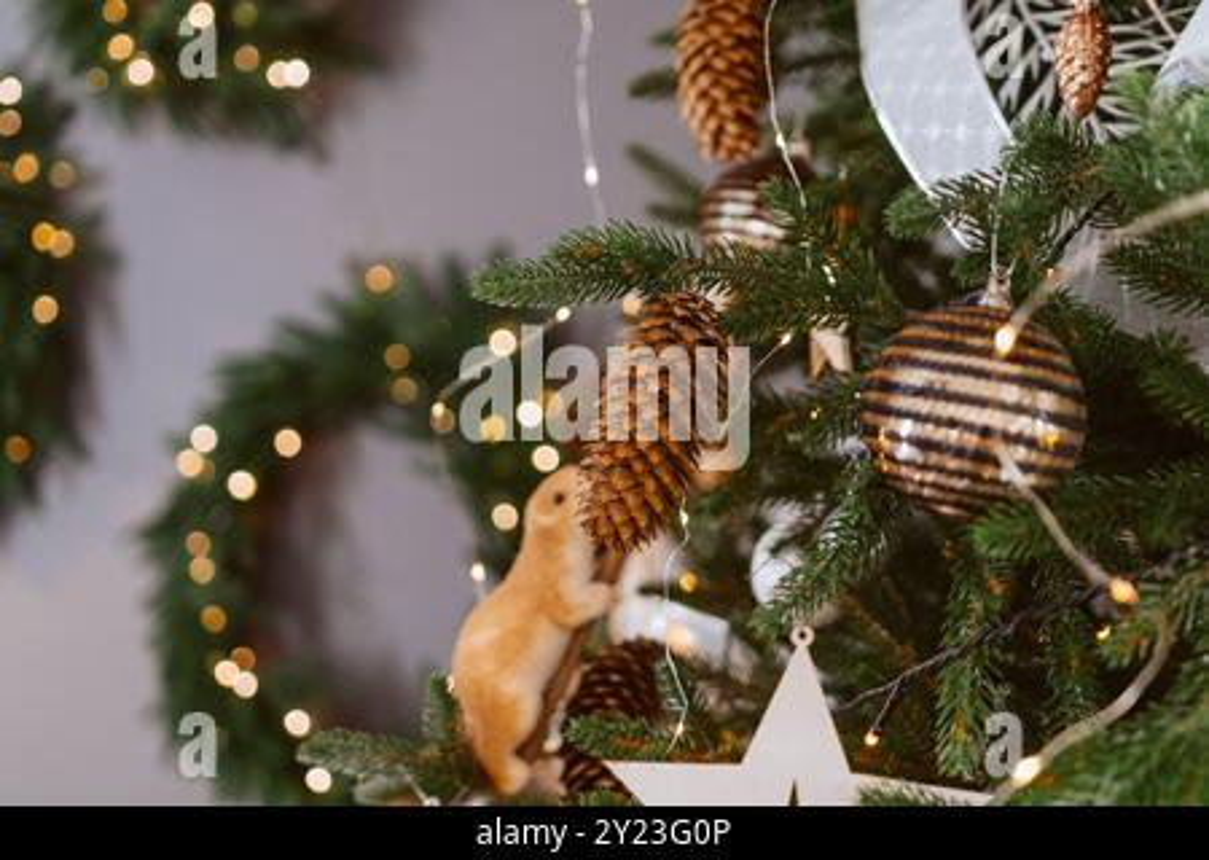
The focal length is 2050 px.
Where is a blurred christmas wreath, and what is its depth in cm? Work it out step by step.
Location: (256, 482)
Edges: (175, 735), (450, 262)
Span in the image = √((450 − 175)² + (735 − 262)²) = 547 px
Actual span ≈ 40.5 cm
Depth = focal length × actual span ÷ span in the image = 2050 × 40.5 ÷ 547 = 151.8 cm
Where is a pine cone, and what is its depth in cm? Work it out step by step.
Location: (656, 452)
Edges: (611, 549), (691, 294)
Span in the image = √((691 − 611)² + (549 − 294)²) = 267 px
Actual span ≈ 9.6 cm
Depth = focal length × actual span ÷ span in the image = 2050 × 9.6 ÷ 267 = 73.7 cm
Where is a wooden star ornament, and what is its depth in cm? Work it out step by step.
Location: (775, 759)
Edges: (616, 775), (987, 796)
Span in the image = √((987 − 616)² + (796 − 775)²) = 372 px
Actual span ≈ 13.3 cm
Depth = focal length × actual span ÷ span in the image = 2050 × 13.3 ÷ 372 = 73.3 cm
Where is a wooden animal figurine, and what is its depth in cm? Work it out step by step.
Location: (527, 630)
Edges: (484, 769), (576, 468)
Span in the image = √((576 − 484)² + (769 − 468)²) = 315 px
Actual span ≈ 14.4 cm
Depth = focal length × actual span ÷ span in the image = 2050 × 14.4 ÷ 315 = 93.7 cm
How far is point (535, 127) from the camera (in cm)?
159.0
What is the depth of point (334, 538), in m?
1.608
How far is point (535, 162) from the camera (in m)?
1.595
